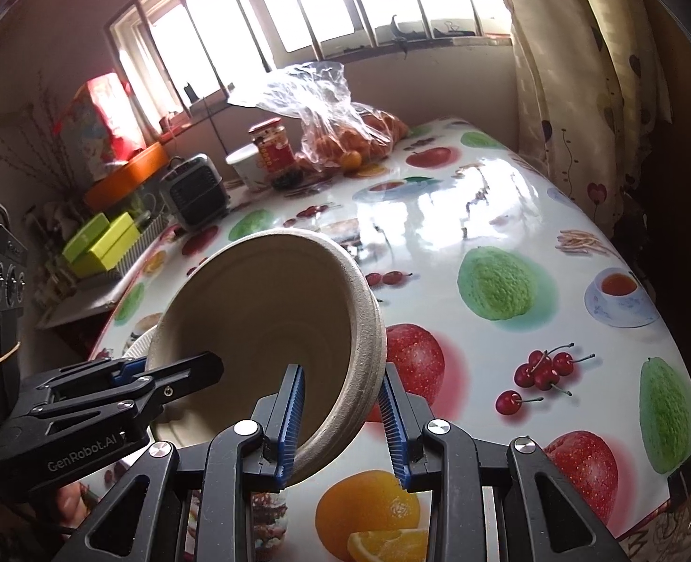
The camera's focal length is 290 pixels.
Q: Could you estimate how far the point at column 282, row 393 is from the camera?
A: about 94 mm
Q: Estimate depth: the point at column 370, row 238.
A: about 330 mm
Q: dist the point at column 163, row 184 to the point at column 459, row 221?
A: about 499 mm
